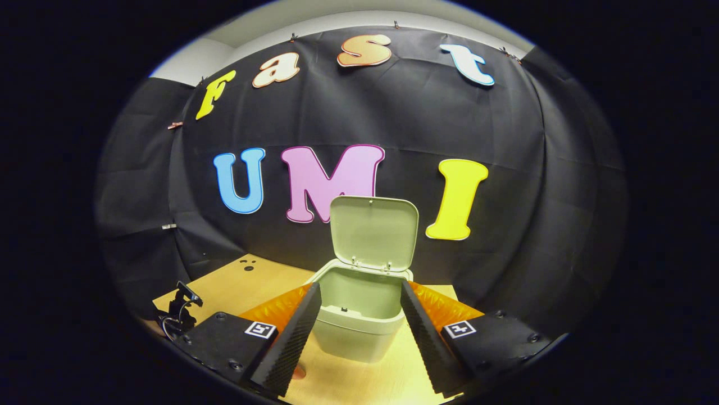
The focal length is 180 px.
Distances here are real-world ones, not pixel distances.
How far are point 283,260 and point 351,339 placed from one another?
25.67 inches

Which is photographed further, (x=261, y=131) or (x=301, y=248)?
(x=301, y=248)

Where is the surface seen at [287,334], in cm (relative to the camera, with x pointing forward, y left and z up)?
(6.7, 3.7, -7.3)

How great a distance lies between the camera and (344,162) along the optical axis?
54.5 cm

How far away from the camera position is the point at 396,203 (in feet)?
1.100

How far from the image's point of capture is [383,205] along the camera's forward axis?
1.140ft

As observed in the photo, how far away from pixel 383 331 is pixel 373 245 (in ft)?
0.680

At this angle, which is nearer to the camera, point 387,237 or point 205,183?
point 387,237

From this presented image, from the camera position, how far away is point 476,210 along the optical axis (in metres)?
0.494

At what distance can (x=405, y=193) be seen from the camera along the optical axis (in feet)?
1.765

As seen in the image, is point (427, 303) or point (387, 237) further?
point (387, 237)

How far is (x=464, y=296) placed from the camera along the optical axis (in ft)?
2.042

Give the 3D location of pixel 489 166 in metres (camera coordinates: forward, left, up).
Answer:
(0.435, -0.396, 0.147)

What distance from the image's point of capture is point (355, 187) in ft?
1.850

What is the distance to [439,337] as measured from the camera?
63 mm

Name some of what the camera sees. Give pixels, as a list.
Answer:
- garbage bin (360, 314)

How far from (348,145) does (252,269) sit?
0.807 metres

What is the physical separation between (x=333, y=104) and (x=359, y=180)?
0.294m
